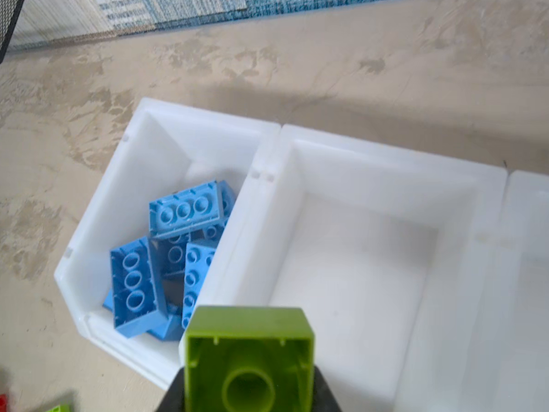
In the depth comparison of the spot at pixel <498, 244> and the spot at pixel <173, 61>, the closer one is the spot at pixel <498, 244>.
The depth of the spot at pixel <366, 90> is 0.287 m.
The estimated distance from the spot at pixel <90, 60> to the spot at pixel <366, 90> is 0.355 m.
